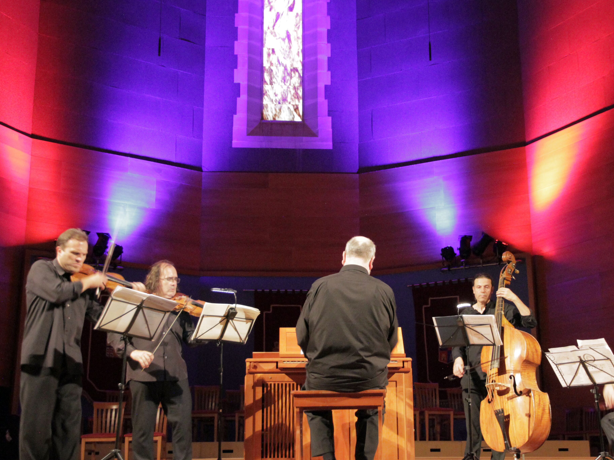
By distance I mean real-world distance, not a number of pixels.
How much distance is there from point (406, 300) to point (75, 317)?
255 inches

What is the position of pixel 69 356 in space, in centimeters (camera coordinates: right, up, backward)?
(-124, -66, -406)

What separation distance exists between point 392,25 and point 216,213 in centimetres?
372

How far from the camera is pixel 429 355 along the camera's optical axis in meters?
9.63

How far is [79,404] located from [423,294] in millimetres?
6455

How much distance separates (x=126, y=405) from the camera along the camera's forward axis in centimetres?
906

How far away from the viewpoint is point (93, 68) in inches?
408

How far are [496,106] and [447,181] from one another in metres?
1.22

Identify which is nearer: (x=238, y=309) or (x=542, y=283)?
(x=238, y=309)

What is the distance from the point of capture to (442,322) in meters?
4.86

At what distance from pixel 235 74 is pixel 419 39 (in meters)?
2.69

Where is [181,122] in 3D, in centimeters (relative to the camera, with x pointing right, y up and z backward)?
(-176, 151, -1082)

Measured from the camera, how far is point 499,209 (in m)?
9.96

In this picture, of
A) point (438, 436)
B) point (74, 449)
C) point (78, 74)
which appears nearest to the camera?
point (74, 449)

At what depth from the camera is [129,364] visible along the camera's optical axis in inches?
186

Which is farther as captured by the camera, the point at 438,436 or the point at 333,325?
the point at 438,436

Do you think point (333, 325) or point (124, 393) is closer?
point (333, 325)

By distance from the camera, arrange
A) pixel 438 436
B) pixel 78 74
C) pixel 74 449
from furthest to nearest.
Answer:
pixel 78 74
pixel 438 436
pixel 74 449

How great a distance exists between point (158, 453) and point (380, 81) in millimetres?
6121

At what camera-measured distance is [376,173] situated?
1071cm

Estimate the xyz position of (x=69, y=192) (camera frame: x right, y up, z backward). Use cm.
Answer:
(-302, 47, -989)

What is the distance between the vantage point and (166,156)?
418 inches

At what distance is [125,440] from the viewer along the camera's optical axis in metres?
7.76
